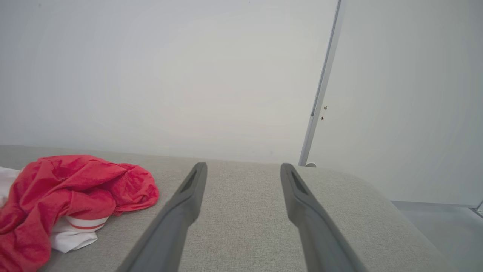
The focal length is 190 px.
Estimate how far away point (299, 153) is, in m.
0.678
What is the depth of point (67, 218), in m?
0.221
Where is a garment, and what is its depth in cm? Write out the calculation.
Pixel: (71, 189)
Endpoints: (39, 158), (81, 232)
Apparent span = √((81 - 39)² + (232 - 158)²) = 85 px
Physical span ≈ 10.8 cm
Depth = focal length × physical span / apparent span = 190 × 10.8 / 85 = 24.1 cm
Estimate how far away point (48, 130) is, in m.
0.582
